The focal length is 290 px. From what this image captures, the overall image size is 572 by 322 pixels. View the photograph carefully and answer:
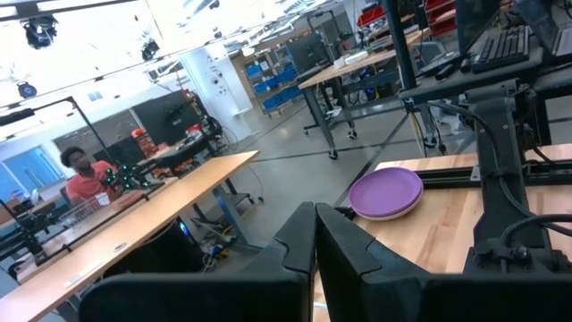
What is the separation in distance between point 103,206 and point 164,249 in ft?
2.472

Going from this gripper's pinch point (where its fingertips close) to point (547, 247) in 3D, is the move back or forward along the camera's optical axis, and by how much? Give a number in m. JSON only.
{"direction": "forward", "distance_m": 0.162}

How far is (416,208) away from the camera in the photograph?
2.421 feet

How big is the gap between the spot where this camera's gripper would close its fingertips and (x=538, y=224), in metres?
0.304

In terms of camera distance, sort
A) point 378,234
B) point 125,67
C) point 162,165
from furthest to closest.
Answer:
point 125,67 > point 162,165 > point 378,234

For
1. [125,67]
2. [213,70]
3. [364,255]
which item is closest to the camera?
[364,255]

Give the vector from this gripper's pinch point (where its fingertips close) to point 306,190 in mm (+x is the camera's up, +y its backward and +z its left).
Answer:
(-269, -3057, -181)

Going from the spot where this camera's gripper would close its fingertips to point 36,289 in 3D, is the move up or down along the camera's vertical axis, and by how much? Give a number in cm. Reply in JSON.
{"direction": "down", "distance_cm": 68.3}

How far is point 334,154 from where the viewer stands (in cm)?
356.3

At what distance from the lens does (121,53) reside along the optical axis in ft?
14.254

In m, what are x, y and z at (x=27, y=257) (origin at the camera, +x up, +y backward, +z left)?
(-0.698, -2.141, 1.952)

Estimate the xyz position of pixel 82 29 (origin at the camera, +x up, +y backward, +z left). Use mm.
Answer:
(1783, -3820, 2748)

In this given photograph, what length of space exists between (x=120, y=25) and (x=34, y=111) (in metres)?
2.351

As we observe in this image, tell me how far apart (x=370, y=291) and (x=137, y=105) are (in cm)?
305.4

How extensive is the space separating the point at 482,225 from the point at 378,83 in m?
3.283

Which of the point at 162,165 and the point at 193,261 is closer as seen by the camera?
the point at 193,261

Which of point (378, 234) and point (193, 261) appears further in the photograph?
point (193, 261)

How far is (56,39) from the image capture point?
11.944 feet

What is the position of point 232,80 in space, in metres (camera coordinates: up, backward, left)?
(1.651, -5.716, 1.102)

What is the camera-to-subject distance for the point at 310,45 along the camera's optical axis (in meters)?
3.857

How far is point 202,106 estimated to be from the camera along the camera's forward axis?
3153 millimetres

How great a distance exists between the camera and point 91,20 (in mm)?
3864

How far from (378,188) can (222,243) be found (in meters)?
2.171

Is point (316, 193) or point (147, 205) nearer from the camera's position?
point (147, 205)

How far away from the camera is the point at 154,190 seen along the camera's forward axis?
96.57 inches

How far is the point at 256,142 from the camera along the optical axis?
550.6cm

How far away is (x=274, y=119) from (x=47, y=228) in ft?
14.743
